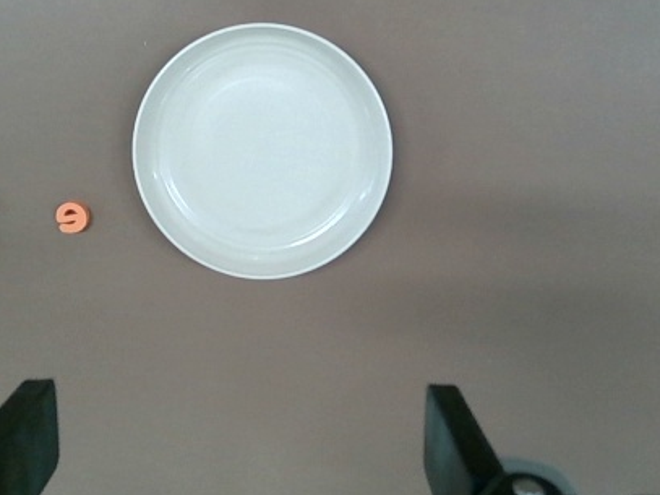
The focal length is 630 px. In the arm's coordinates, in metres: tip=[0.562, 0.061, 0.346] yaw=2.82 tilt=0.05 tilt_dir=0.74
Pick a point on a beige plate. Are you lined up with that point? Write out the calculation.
Beige plate: pixel (263, 151)
Where the gripper would land: (281, 174)
Error right in the picture: about -0.014 m
Error up in the picture: about 0.019 m
Picture right, in the arm's axes = (cos(yaw), sin(yaw)) = (cos(2.82), sin(2.82)) = (-0.949, 0.316)
Picture up, in the arm's axes = (-sin(yaw), cos(yaw)) = (-0.316, -0.949)
Move = error right * picture right + error up * picture up = -0.014 * (-0.949, 0.316) + 0.019 * (-0.316, -0.949) = (0.007, -0.022) m
New position = tip + move = (0.562, 0.061) + (0.007, -0.022) = (0.569, 0.039) m
Length of the move = sqrt(0.007^2 + (-0.022)^2) = 0.023 m
Lined up (within 0.02 m)? 0.023 >= 0.02, so no
